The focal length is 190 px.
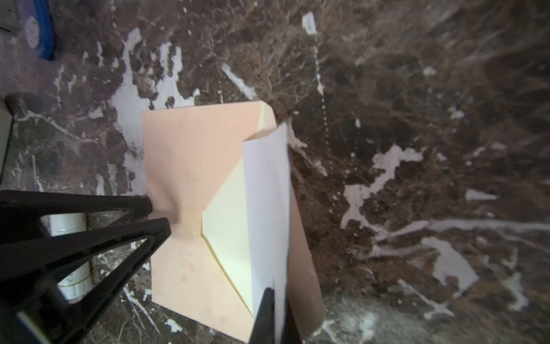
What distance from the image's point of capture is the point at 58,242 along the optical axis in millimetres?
92

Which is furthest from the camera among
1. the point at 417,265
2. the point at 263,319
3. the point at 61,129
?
the point at 61,129

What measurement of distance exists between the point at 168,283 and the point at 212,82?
0.530ft

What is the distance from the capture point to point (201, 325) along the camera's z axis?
159 mm

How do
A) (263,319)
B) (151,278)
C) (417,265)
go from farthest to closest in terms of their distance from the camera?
(151,278) → (417,265) → (263,319)

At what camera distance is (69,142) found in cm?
21.0

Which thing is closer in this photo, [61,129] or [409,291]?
[409,291]

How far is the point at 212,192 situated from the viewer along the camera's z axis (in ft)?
0.455

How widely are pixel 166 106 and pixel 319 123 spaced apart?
0.119 meters

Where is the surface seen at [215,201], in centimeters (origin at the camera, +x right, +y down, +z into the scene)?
(-4.1, 2.0, 13.8)

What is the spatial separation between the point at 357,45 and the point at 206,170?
0.380 ft

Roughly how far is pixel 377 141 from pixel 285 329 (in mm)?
86

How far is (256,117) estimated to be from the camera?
120mm

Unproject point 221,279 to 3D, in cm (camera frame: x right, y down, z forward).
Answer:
(-3.9, 7.5, 14.4)

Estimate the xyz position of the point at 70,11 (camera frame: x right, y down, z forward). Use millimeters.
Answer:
(-194, -144, 184)

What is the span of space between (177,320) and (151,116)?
166mm

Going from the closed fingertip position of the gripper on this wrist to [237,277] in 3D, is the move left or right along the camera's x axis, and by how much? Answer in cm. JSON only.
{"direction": "left", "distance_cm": 2.5}

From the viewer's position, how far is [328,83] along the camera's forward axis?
102 mm

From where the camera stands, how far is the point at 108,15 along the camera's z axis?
0.539 ft

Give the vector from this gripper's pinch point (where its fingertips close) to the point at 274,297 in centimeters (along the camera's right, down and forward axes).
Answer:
(0.2, -0.1, -1.3)

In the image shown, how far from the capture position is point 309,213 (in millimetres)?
114

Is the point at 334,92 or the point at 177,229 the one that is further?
the point at 177,229

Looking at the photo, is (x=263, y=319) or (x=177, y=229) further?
(x=177, y=229)

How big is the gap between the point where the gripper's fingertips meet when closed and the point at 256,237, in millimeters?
35

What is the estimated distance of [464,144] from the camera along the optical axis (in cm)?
8.4

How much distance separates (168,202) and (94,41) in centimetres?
15.5

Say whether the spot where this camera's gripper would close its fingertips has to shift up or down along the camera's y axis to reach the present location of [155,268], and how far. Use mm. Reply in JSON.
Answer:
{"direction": "down", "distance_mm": 30}
